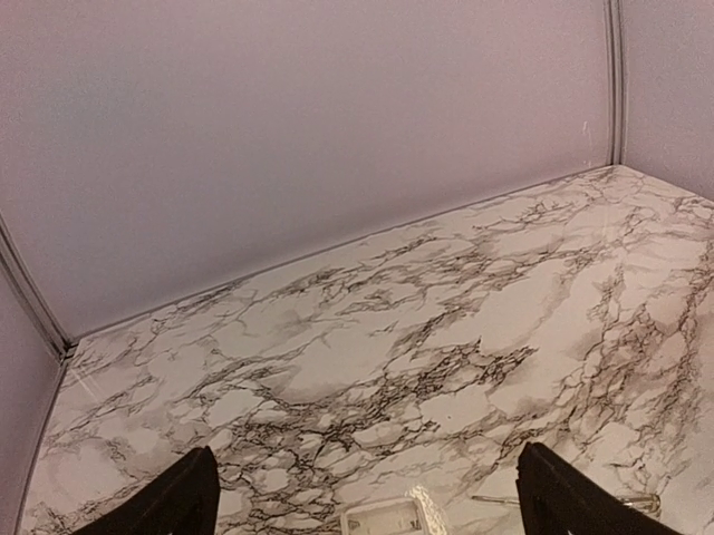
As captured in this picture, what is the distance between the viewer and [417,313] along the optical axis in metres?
0.404

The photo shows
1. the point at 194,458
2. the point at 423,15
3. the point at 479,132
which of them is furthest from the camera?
the point at 479,132

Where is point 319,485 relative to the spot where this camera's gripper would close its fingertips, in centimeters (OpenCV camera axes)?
(-3.4, 10.3, 15.7)

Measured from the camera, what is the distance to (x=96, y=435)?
0.313 meters

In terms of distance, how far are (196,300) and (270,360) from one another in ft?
0.672

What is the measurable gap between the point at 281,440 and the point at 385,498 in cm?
10.4

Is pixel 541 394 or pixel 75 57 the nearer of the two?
pixel 541 394

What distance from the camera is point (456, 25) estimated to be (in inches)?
19.87

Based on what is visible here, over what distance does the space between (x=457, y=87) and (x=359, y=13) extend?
199mm

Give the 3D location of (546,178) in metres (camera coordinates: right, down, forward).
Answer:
(0.356, -0.189, 0.663)

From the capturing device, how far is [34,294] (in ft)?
1.507

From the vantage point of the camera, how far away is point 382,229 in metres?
0.598

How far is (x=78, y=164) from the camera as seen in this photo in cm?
42.3

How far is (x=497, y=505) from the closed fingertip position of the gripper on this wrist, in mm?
179

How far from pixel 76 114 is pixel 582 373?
0.685m

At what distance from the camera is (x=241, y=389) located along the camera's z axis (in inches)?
13.80

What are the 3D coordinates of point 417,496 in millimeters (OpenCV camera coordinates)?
(37, 154, 230)

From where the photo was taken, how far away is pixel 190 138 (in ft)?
1.536

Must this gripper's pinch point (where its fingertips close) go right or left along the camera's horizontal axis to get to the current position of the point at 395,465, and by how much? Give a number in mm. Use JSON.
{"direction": "right", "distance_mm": 22}

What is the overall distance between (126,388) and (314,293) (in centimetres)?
26.4

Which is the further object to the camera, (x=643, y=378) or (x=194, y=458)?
(x=643, y=378)

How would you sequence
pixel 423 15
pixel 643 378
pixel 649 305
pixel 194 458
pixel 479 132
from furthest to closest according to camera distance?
pixel 479 132 → pixel 423 15 → pixel 649 305 → pixel 643 378 → pixel 194 458

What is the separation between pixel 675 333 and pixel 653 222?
0.264m

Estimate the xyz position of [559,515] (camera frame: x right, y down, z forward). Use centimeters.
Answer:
(4.6, 5.6, 6.8)

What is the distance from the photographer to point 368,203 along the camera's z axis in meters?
0.596

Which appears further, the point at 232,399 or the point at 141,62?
the point at 141,62

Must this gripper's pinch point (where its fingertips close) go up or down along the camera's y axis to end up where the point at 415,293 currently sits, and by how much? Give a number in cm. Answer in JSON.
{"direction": "up", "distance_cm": 3.2}
